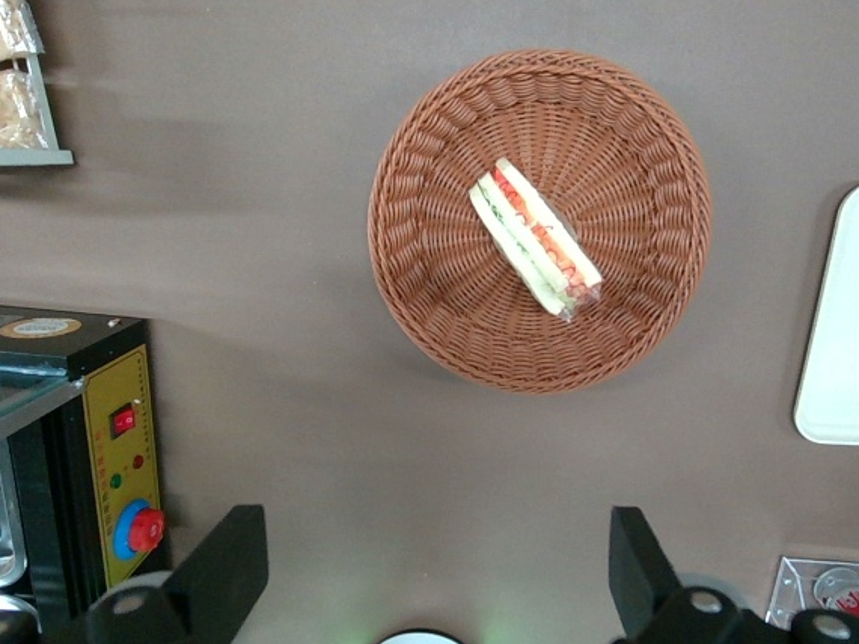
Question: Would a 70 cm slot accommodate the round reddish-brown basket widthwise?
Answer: yes

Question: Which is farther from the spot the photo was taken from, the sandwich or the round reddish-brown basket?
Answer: round reddish-brown basket

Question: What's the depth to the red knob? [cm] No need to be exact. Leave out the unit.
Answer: 59

